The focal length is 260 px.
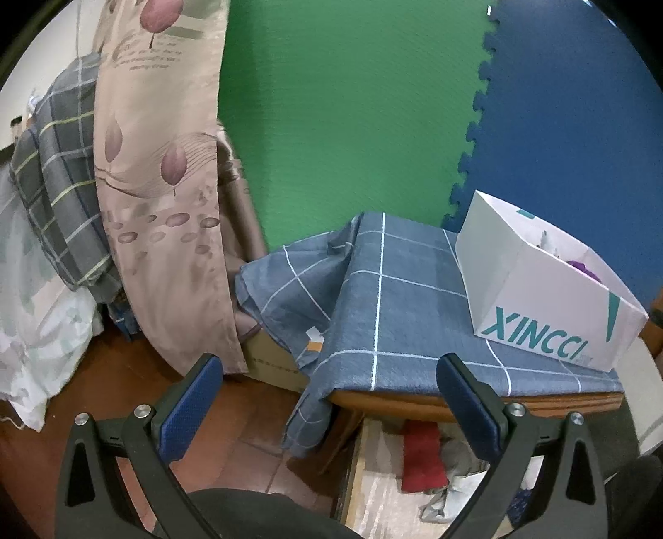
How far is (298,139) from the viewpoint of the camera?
52.5 cm

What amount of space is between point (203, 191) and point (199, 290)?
0.694ft

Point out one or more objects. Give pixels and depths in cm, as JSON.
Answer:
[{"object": "open drawer", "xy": [373, 489], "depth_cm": 27.2}]

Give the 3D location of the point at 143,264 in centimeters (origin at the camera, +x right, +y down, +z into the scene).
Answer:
(-38.9, -3.5, 42.8)

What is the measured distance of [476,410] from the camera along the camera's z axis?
0.069m

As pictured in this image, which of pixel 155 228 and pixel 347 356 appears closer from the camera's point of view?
pixel 347 356

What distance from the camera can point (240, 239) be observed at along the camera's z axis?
24.33 inches

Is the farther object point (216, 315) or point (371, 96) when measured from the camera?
point (216, 315)

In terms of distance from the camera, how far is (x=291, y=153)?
1.787ft

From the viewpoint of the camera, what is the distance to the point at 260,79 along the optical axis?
45.5 cm

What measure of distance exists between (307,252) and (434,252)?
0.268 meters

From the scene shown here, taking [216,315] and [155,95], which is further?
[216,315]

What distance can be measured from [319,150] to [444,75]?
1.088ft

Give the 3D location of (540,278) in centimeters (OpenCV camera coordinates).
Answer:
(19.8, -0.3, 17.9)

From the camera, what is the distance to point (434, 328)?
238mm

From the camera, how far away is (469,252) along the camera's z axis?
12.80 inches

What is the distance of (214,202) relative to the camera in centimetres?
46.8

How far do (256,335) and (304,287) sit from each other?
0.173 meters
